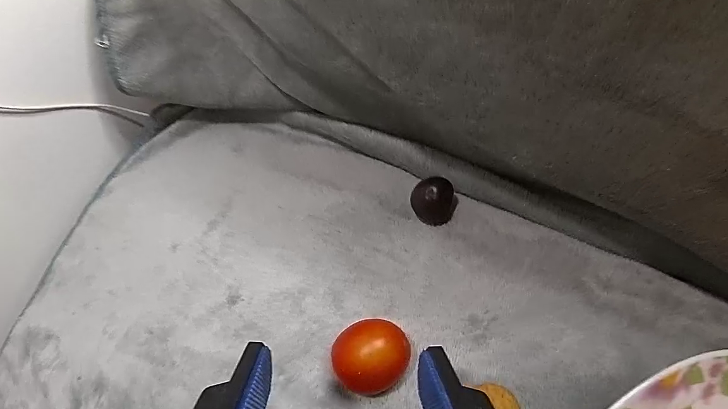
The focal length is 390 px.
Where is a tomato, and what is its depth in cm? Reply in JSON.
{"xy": [371, 354], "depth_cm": 15.2}
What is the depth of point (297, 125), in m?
0.269
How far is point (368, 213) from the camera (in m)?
0.215
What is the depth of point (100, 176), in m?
0.336
